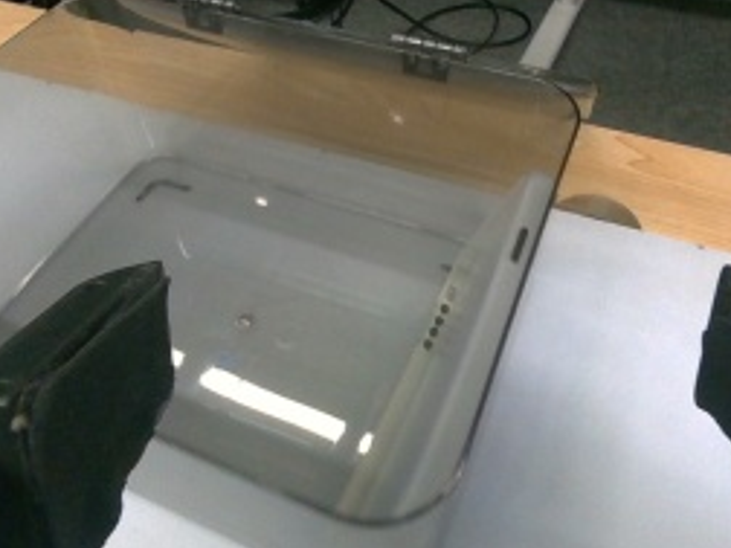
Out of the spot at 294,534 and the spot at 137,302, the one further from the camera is the spot at 294,534.
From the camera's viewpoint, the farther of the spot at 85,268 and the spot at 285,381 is the spot at 85,268.
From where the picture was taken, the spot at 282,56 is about 28 cm away.
